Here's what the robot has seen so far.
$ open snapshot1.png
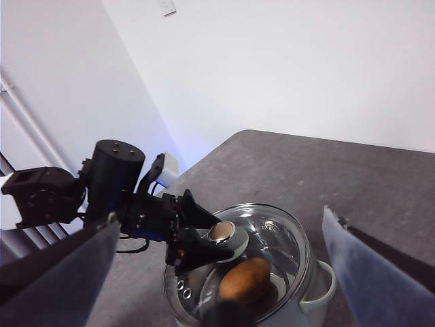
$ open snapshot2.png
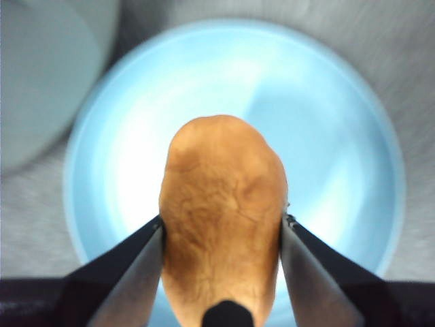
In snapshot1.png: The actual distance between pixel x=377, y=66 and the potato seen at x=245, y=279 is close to 55.2 cm.
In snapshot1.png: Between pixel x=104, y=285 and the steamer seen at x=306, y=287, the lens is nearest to the steamer seen at x=306, y=287.
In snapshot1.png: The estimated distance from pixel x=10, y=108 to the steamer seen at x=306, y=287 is 134.8 cm.
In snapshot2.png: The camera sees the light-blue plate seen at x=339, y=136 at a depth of 19.4 cm.
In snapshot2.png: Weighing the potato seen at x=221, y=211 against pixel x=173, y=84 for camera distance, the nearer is the potato seen at x=221, y=211.
